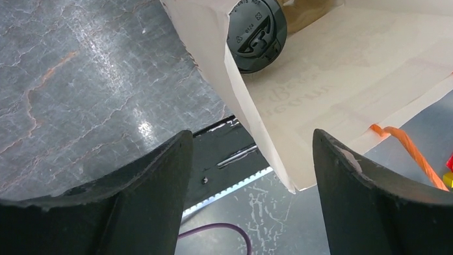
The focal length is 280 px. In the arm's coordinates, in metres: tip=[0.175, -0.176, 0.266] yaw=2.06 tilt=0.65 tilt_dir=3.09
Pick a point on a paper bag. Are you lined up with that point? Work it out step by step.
Paper bag: at (426, 21)
Going straight down, the gripper lands at: (247, 129)
Offset right in the image ≈ 0.192 m
Offset up in the image ≈ 0.051 m
Image right, in the arm's axes = (cos(yaw), sin(yaw)) = (cos(2.06), sin(2.06)) = (-0.470, 0.883)
Image up, in the arm's axes = (-sin(yaw), cos(yaw)) = (-0.883, -0.470)
Move = offset right × image right + offset up × image up = 0.192 × (-0.470, 0.883) + 0.051 × (-0.883, -0.470) = (-0.135, 0.146) m
Goal = tip + move = (0.175, -0.176) + (-0.135, 0.146) = (0.040, -0.030) m
Length of the move = √((-0.135)² + 0.146²) = 0.199 m
Lined up (within 0.02 m)? 0.199 ≥ 0.02, so no
